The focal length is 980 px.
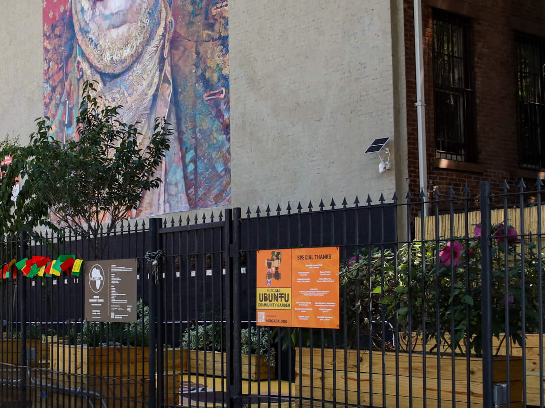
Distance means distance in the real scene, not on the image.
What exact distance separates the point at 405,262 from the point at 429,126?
7.00m

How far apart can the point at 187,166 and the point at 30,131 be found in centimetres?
644

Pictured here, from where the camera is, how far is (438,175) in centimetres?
1530

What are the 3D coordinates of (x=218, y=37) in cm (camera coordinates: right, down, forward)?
(-102, -312, 1814)

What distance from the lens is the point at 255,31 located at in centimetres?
1734

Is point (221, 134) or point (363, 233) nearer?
point (363, 233)

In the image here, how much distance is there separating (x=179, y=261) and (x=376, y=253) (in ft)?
9.80

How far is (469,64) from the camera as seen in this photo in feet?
53.5

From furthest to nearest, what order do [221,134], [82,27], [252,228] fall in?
[82,27], [221,134], [252,228]

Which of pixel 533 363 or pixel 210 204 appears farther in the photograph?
pixel 210 204

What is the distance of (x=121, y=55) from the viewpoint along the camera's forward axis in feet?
67.6

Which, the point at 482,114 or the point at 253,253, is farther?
the point at 482,114

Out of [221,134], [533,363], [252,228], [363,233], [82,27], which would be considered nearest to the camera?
[533,363]

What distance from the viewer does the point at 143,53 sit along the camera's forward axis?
20.0 metres

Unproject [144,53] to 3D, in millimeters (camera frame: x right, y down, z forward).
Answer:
(-2632, -3103, 19905)

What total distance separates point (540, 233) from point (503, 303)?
1.03 m

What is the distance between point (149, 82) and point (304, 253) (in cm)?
1147

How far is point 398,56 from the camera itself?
15074 mm

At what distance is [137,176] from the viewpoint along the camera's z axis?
16710 mm

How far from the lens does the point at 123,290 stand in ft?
36.5

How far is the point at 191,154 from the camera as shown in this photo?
18.7 m

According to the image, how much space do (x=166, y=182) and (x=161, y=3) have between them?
144 inches

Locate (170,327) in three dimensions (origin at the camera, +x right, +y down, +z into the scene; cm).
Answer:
(-112, 136, 1078)
